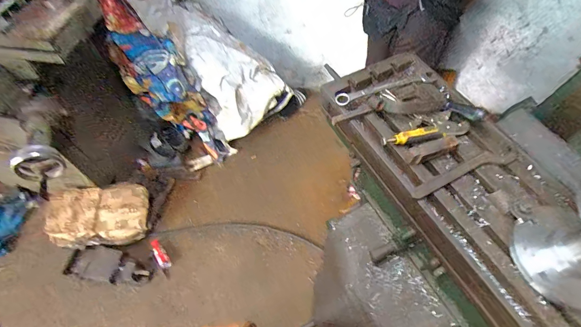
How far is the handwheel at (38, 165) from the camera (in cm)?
98.3
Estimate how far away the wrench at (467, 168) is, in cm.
58.2
